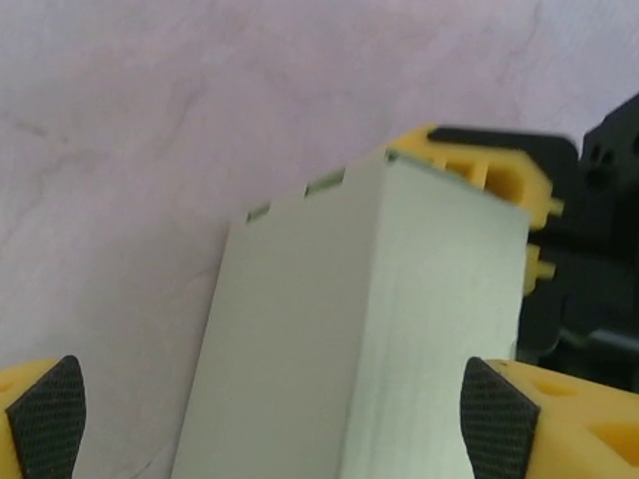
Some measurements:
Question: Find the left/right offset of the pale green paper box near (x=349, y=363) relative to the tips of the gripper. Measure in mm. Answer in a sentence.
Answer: The TCP must translate sideways to align with the pale green paper box near (x=349, y=363), by 16 mm to the right.

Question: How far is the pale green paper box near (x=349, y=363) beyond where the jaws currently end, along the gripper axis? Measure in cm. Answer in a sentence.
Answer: Depth-wise, along the approach, the pale green paper box near (x=349, y=363) lies in front of the fingers by 1.8 cm.

